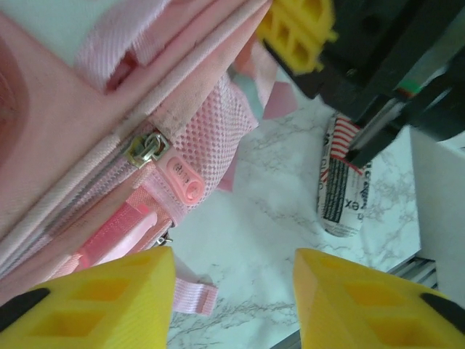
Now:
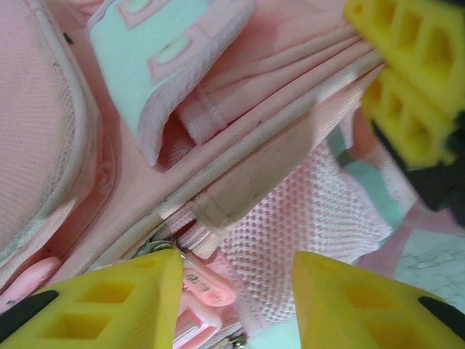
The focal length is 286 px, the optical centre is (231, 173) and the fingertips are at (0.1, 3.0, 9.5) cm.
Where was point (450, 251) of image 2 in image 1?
[276, 135]
